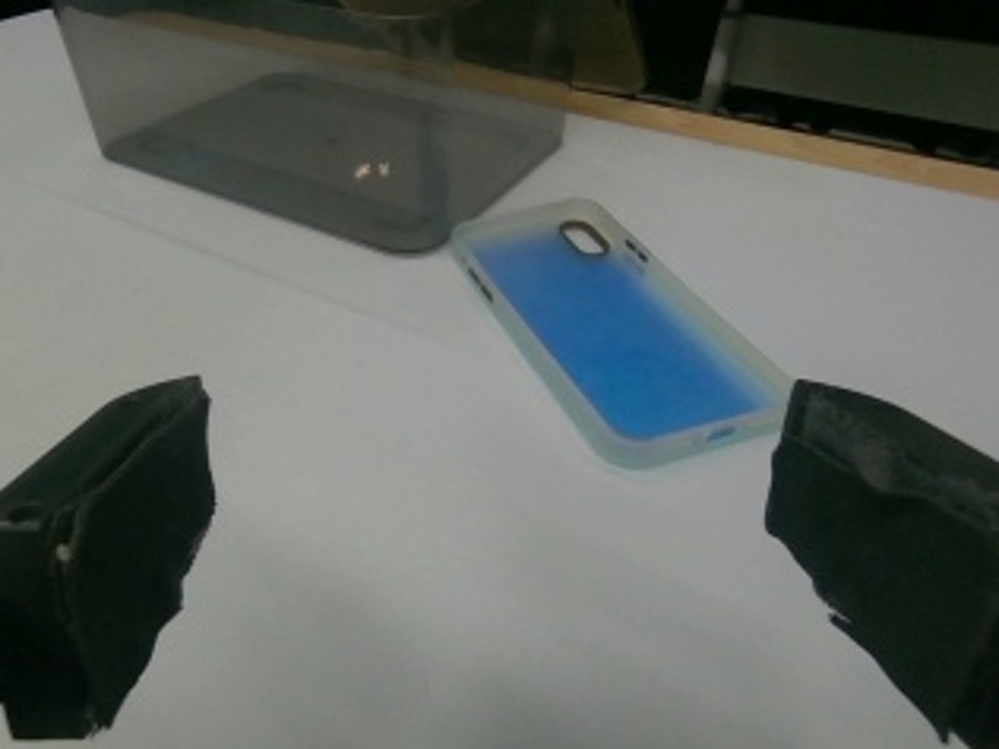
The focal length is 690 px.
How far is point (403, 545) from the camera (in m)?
0.192
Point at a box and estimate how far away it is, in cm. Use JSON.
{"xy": [352, 118], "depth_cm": 27.2}
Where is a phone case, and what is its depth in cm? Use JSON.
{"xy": [668, 390], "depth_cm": 23.7}
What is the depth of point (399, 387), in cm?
24.1
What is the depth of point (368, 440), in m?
0.221
